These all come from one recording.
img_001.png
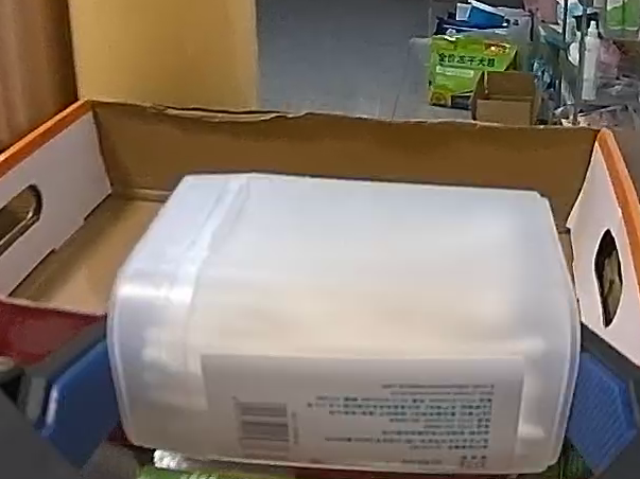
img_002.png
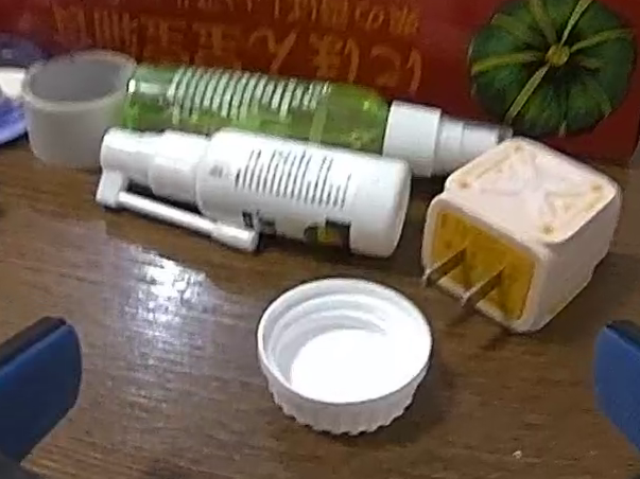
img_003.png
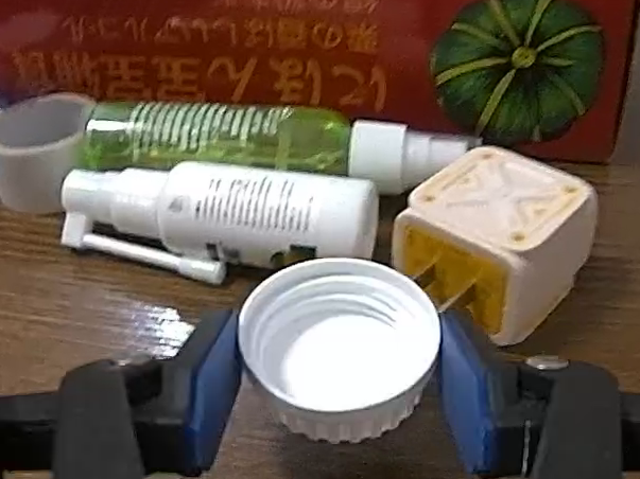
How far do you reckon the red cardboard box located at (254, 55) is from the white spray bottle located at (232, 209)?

About 79 mm.

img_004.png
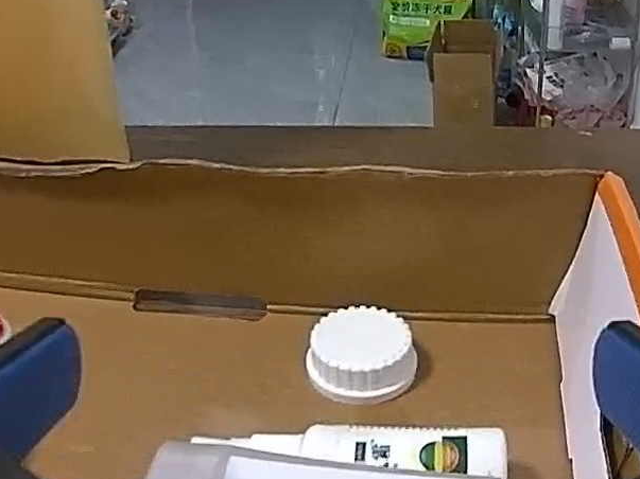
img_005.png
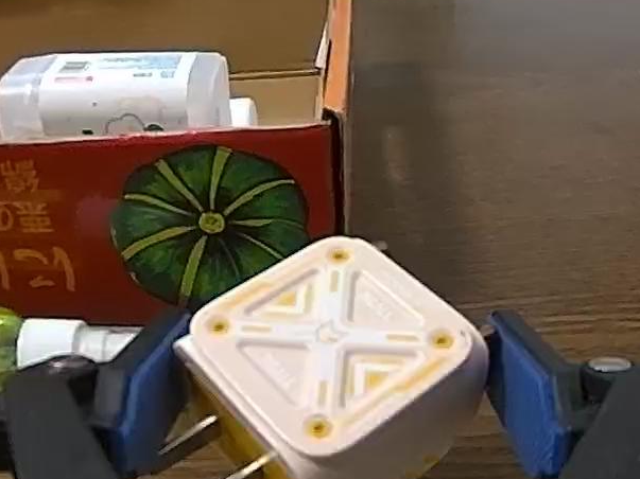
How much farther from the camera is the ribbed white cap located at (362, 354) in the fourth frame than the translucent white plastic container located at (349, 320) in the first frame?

156 mm.

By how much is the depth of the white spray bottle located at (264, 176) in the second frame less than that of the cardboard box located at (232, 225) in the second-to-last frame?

84 mm.

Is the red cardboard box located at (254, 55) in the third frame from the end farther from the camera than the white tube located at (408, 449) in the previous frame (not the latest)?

Yes.

